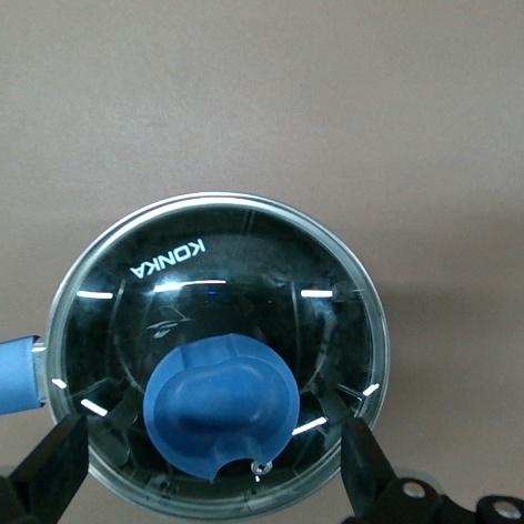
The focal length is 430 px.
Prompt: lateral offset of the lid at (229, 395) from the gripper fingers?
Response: Right 0.2 inches.

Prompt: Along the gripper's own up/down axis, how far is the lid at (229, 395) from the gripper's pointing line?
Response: Up 0.4 inches.

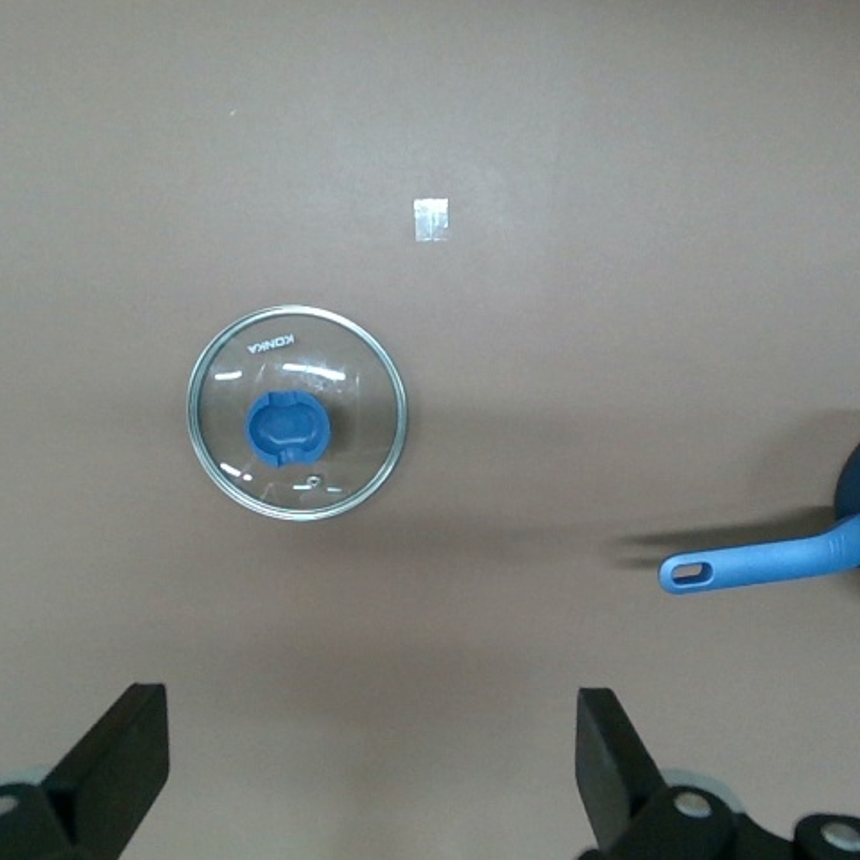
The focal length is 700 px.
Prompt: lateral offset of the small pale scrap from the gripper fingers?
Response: Right 0.8 inches.

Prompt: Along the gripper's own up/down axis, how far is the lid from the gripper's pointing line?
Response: Up 2.5 inches.

